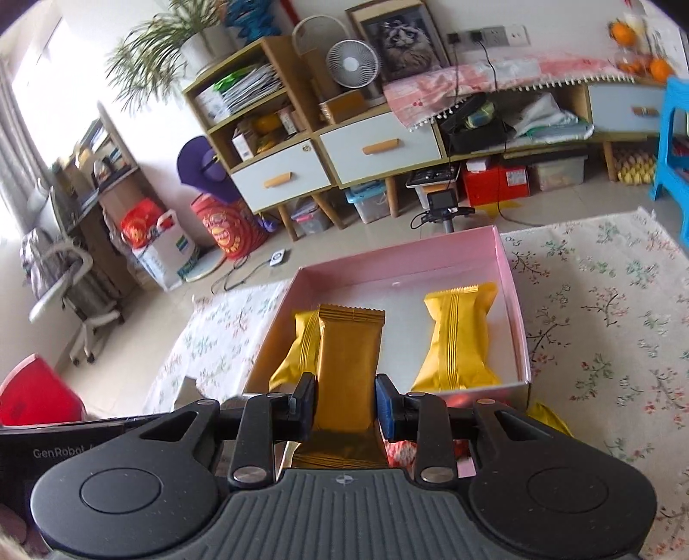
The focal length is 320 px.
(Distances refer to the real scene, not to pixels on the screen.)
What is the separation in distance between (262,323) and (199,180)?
3.340 feet

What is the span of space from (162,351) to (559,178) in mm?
1678

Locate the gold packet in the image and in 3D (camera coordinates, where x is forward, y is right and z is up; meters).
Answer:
(347, 358), at (0.132, 0.000, -0.022)

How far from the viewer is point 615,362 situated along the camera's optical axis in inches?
7.73

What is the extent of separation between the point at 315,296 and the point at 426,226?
28.64 inches

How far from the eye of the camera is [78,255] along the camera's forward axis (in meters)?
1.414

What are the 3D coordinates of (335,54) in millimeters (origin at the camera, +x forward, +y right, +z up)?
(829, -36, 835)

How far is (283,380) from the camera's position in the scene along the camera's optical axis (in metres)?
0.291

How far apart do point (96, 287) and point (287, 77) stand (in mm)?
1952

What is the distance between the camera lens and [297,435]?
0.095 m

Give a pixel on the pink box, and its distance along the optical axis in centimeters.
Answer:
(515, 310), 23.5 centimeters

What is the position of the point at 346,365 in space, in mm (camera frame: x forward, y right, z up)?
(131, 0, -25)

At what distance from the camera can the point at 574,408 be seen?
192 mm

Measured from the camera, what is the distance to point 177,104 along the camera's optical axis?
3.532ft

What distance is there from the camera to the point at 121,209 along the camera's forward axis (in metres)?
1.439

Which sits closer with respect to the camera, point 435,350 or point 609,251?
point 435,350

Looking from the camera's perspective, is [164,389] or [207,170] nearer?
[164,389]

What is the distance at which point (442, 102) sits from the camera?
0.781 metres

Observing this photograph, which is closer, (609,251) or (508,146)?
(609,251)
